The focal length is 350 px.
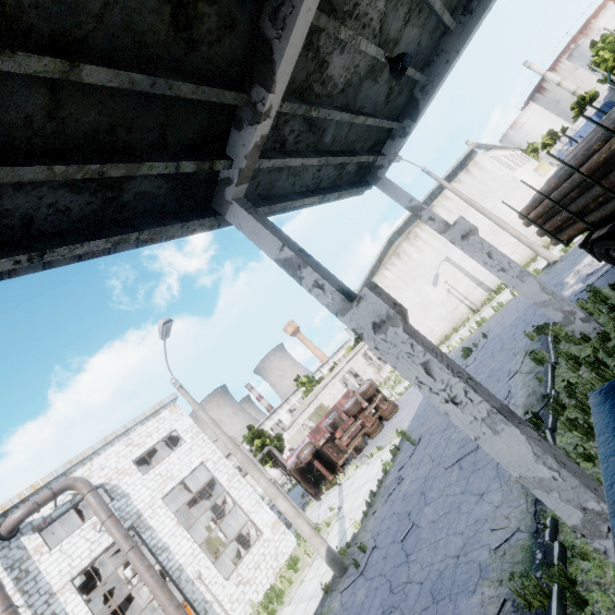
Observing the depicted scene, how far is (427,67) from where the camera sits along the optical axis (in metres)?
9.57

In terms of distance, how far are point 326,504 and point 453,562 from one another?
15.0 meters

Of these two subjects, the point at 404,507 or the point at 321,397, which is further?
the point at 321,397

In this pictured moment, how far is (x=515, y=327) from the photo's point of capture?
645 inches

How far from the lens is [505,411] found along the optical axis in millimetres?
4812

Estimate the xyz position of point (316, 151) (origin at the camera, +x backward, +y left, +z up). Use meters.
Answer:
(-7.94, -0.21, 3.62)

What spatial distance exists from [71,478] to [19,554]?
308 centimetres

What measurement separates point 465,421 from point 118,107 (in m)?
5.98

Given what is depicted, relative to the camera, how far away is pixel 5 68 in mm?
2714

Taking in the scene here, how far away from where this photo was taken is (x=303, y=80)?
19.9ft

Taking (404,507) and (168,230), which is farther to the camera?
(404,507)

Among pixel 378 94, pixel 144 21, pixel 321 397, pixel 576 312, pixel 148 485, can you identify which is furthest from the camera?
pixel 321 397

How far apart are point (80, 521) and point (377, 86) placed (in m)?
32.7

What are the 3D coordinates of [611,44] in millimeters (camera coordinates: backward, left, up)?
(-60294, -52584, 45748)

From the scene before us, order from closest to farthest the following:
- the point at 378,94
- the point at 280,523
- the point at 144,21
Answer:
1. the point at 144,21
2. the point at 378,94
3. the point at 280,523

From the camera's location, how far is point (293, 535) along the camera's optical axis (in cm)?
2208

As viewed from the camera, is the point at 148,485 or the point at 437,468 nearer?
the point at 437,468

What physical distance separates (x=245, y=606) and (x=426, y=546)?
42.8ft

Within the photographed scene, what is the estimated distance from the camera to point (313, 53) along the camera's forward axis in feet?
19.2

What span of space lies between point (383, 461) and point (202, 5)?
18616 mm

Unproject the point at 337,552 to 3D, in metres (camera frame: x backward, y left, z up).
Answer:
(-12.81, -1.05, -8.71)

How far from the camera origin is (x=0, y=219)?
367 cm

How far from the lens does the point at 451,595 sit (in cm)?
699
